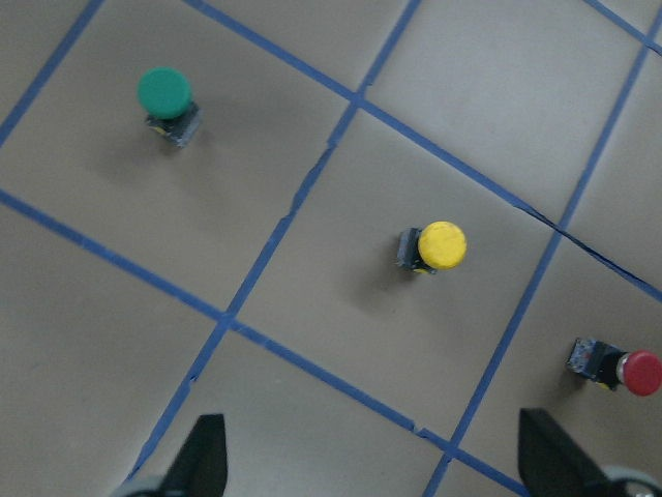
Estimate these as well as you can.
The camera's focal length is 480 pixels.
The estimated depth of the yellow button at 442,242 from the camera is 37 cm.
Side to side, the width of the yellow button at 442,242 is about 4 cm.
